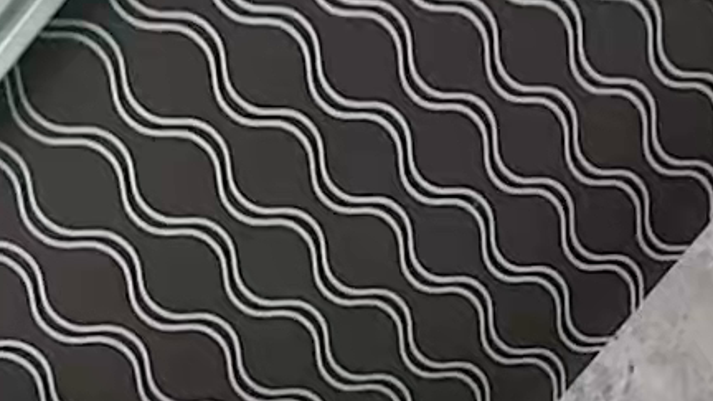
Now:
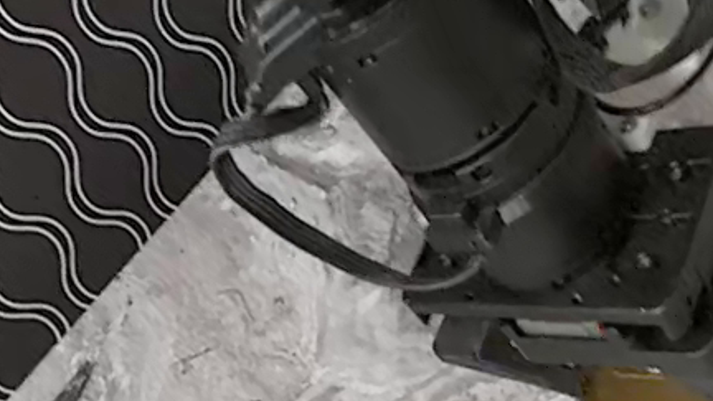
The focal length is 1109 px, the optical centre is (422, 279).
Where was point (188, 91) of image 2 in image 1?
[680, 135]
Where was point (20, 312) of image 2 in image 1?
[519, 358]
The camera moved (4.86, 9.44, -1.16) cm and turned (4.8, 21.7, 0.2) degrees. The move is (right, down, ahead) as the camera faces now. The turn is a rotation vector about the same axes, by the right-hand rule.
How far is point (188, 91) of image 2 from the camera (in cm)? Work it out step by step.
Same point in image 1: (680, 135)
Lens distortion: small, but non-square pixels can throw off triangulation
Depth by eye ~ 78.2 cm
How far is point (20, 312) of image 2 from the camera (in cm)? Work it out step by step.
Same point in image 1: (519, 358)
Lens distortion: small
Corrected for the turn = (519, 358) rotated by (-4.8, -21.7, -0.2) degrees = (88, 459)
Shift in y = 459 - 312 = 147 px
Pixels from centre = 459 - 279 = 180 px
Depth = (focal length * move down - pixels from centre * move ahead) / shift = (1109 * 9.44 - 180 * (-1.16)) / 147 = (10468.96 - (-208.8)) / 147 = 10677.76 / 147 = 72.6 cm
